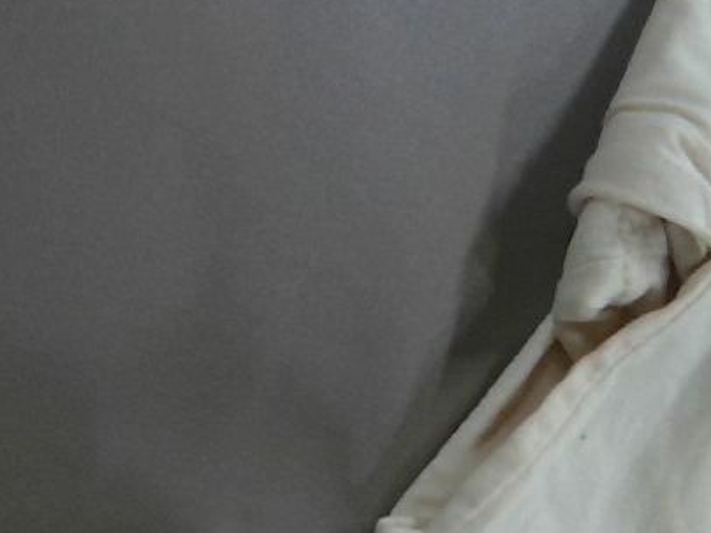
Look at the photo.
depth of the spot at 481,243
The camera is 183 millimetres from the spot at 481,243.

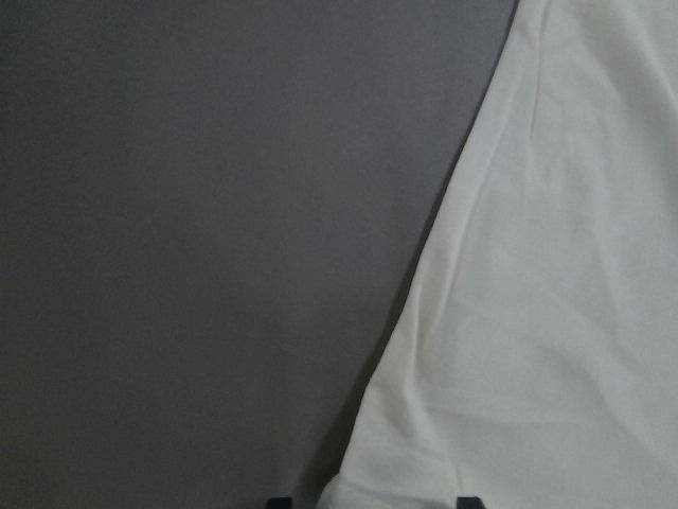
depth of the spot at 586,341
The camera is 172 millimetres from the spot at 586,341.

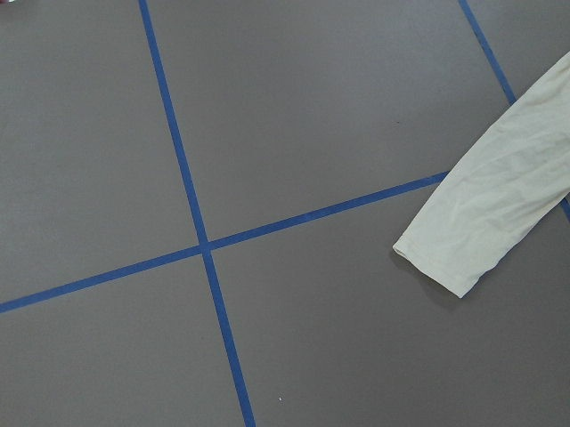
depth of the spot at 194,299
The camera is 443 millimetres from the spot at 194,299.

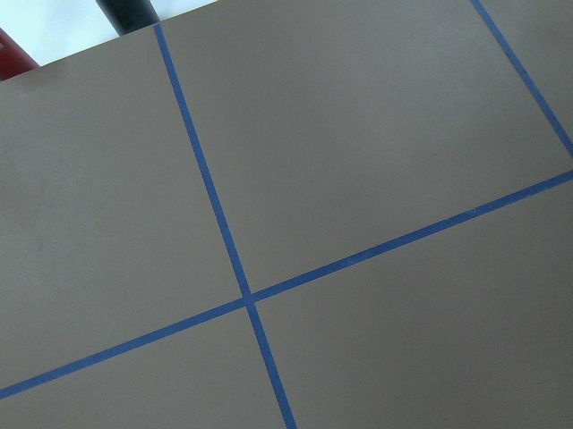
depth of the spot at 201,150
The camera is 510 millimetres from the spot at 201,150.

